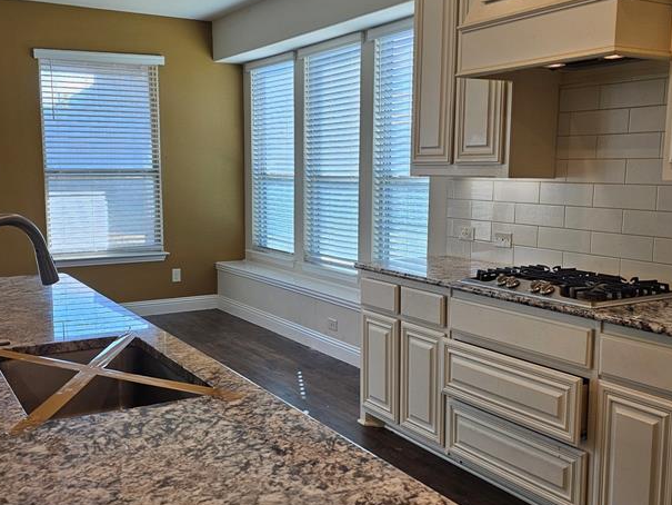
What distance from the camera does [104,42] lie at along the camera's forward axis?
6.47 meters

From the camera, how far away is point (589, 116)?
333cm

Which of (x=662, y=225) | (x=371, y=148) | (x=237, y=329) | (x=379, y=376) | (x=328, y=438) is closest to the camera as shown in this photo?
(x=328, y=438)

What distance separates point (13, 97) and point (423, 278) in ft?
14.3

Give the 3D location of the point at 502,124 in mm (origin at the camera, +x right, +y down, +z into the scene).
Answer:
(759, -581, 3355)

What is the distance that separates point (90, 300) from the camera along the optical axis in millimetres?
2651

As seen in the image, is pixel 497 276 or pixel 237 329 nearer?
pixel 497 276

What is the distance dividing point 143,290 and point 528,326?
15.7ft

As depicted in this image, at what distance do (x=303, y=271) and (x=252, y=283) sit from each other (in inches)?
22.4

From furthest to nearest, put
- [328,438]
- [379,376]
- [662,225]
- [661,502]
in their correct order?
[379,376]
[662,225]
[661,502]
[328,438]

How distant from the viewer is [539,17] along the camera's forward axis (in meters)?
2.80

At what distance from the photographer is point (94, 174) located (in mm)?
6559

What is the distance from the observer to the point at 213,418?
1402mm

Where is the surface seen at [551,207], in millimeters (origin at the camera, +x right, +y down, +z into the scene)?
(1051, -216, 3571)

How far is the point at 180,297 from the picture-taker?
7069 mm

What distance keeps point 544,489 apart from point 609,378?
600 millimetres

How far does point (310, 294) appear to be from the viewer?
569 cm

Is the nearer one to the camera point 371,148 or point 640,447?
point 640,447

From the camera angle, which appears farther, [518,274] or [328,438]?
[518,274]

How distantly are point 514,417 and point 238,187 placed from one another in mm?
4833

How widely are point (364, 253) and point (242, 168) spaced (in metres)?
2.36

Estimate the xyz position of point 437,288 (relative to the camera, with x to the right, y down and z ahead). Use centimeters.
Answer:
(46, 17, 331)

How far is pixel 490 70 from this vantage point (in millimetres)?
3035
